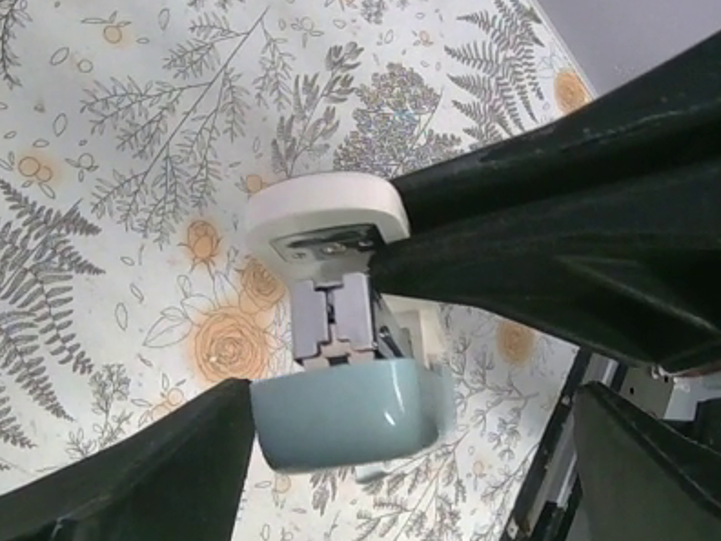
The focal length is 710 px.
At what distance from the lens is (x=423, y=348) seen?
0.485 ft

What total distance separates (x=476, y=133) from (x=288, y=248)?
1.277 feet

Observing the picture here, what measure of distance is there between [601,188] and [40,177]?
0.272 meters

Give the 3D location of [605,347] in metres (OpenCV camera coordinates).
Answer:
(0.058, 0.018, 0.163)

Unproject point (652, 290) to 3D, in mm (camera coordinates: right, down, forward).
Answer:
(61, 4, 143)

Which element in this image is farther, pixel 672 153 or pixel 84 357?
pixel 84 357

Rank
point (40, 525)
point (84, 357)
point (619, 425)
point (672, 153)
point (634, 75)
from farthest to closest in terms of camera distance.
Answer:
point (634, 75)
point (84, 357)
point (672, 153)
point (619, 425)
point (40, 525)

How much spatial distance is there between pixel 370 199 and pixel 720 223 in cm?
6.1

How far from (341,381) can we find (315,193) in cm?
3.3

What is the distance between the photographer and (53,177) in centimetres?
32.9

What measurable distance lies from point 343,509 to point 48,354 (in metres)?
0.177

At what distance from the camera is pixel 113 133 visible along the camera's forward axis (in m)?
0.348

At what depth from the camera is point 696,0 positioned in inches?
21.93

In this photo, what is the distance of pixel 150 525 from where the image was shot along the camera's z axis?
0.307 feet

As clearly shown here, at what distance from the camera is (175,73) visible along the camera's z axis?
0.371m

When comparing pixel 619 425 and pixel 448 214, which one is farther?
pixel 448 214

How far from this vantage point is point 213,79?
0.383 metres

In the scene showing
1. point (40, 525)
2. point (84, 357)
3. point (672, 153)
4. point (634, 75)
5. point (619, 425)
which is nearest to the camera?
point (40, 525)

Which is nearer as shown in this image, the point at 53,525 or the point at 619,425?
the point at 53,525

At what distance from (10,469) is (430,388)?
9.60 inches

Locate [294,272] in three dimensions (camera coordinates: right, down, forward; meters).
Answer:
(-0.013, 0.000, 0.144)

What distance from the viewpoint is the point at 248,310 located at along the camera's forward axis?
1.241 feet

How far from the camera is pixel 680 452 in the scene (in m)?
0.096
